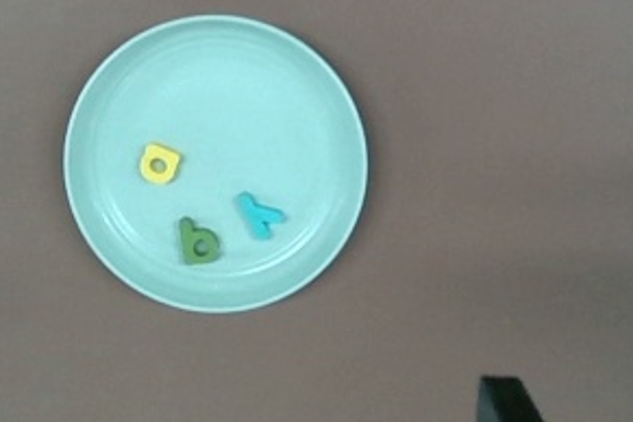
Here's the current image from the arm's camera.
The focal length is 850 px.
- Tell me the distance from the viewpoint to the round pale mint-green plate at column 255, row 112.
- About 0.567 metres.
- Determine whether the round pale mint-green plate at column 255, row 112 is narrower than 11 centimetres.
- Nope.
